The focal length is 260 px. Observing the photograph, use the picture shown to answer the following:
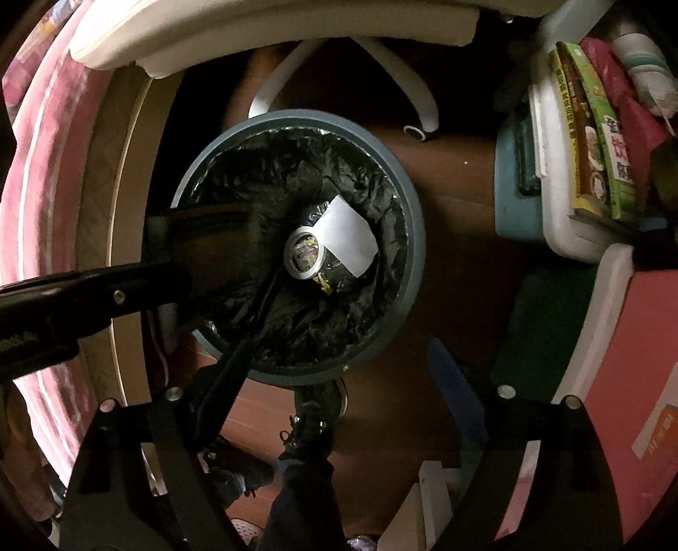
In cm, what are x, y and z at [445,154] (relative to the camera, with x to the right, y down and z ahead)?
(23.3, -26.4, 50.1)

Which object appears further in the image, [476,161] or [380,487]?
[380,487]

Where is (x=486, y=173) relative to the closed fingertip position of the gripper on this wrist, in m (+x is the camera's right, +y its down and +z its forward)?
(0.321, -0.256, 0.350)

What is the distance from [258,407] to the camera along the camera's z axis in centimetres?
61.8

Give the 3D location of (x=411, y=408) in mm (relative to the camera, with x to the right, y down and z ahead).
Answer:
(173, 330, 559)

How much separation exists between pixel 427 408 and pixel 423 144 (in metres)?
0.618

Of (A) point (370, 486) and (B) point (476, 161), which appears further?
(A) point (370, 486)

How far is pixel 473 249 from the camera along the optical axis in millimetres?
508

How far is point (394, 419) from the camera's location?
569 millimetres

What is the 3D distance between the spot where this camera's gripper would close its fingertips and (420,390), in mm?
518

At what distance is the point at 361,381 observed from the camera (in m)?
0.564

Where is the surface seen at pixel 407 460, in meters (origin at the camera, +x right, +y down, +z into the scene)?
(0.188, 0.526, 0.579)

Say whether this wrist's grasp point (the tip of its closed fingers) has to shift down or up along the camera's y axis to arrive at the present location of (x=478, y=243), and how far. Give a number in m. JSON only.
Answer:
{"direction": "up", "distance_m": 0.100}

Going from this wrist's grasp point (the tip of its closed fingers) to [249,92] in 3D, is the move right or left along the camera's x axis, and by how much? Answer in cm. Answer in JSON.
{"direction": "left", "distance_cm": 23.8}

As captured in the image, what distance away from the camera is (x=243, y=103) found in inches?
21.27

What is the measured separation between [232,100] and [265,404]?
32.12 inches

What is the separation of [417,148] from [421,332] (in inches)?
15.79

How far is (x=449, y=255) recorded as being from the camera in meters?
0.517

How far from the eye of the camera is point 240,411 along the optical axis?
0.629 m

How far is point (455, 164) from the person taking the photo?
501mm

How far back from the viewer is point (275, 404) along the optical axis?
609 mm

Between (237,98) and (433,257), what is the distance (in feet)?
2.073

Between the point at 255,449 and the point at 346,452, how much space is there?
0.945ft

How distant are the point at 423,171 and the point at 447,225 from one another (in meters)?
0.128
